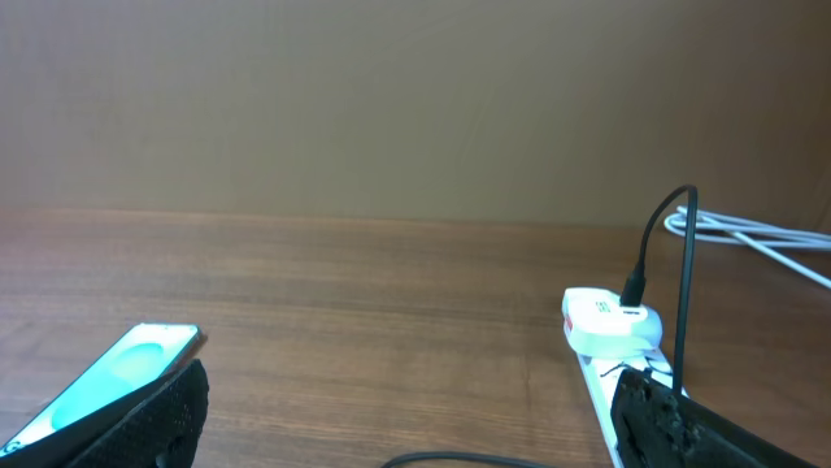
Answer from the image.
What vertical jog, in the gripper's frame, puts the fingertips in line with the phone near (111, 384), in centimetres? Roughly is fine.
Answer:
down by 18
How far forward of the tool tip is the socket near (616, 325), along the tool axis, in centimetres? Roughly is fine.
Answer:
19
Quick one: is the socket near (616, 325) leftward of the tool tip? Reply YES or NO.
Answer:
NO
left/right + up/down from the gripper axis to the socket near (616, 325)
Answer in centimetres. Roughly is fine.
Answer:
right by 16 / down by 13
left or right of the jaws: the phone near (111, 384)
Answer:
left
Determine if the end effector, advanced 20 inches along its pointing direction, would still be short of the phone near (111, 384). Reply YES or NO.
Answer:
NO
